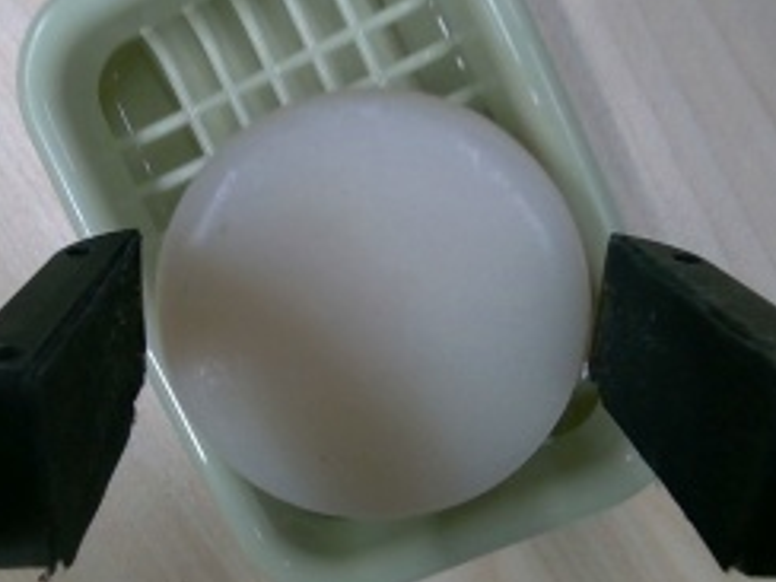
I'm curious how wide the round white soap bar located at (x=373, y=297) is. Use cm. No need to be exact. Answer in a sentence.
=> The round white soap bar located at (x=373, y=297) has a width of 5 cm.
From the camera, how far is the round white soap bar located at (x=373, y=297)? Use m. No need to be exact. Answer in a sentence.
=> The distance between the lens and the round white soap bar located at (x=373, y=297) is 0.08 m.
